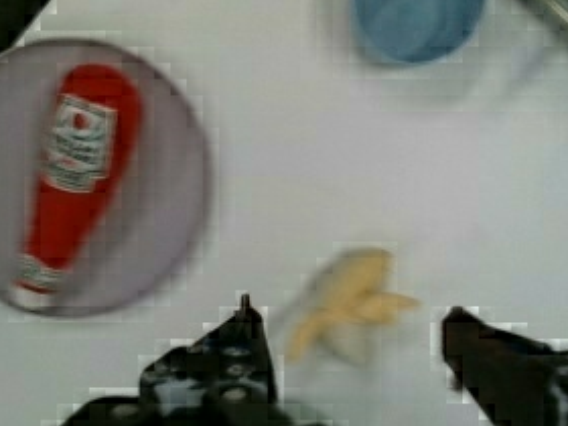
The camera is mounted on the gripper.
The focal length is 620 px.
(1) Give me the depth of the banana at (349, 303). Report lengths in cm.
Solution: Approx. 57.3 cm.
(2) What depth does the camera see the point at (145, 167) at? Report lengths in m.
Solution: Approx. 0.565 m.
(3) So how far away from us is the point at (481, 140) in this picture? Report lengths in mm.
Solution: Approx. 593 mm.
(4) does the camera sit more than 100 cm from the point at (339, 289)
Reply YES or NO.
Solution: NO.
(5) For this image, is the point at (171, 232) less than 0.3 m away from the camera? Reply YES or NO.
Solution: NO.
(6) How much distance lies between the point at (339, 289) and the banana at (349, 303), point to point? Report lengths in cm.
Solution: Approx. 1.6 cm.
